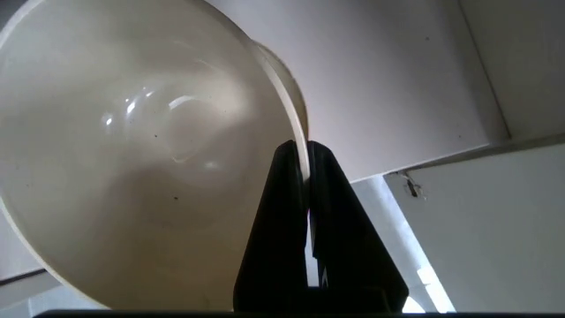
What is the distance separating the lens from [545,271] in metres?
0.213

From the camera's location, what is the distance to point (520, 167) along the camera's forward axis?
19.1 cm

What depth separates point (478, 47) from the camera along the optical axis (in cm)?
20.5

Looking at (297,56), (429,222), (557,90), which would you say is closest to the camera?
(557,90)

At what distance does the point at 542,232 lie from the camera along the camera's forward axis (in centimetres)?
19.8

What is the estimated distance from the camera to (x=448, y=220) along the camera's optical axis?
13.31 inches

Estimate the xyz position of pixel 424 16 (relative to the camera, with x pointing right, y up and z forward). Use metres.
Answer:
(0.105, 0.104, 0.208)

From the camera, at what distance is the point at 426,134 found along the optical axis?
0.684 feet

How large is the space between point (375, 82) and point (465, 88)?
0.065 meters

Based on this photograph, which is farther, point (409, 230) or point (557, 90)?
point (409, 230)

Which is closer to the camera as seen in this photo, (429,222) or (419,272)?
(429,222)

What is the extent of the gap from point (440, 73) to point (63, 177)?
0.252 metres

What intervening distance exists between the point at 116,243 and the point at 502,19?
0.880 ft

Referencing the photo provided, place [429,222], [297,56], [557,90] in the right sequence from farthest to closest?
[429,222] > [297,56] > [557,90]

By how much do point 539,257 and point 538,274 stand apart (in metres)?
0.021

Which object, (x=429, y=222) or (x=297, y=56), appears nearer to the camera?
(x=297, y=56)

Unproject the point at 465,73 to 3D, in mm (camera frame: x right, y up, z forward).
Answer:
(135, 61, 206)

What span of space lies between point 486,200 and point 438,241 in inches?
7.15

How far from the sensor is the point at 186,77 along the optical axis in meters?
0.172

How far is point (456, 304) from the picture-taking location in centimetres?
45.2

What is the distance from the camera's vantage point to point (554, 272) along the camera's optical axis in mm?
204

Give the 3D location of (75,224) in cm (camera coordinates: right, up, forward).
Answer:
(-10.9, -3.6, 15.2)

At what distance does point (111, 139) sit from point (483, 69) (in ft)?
0.842
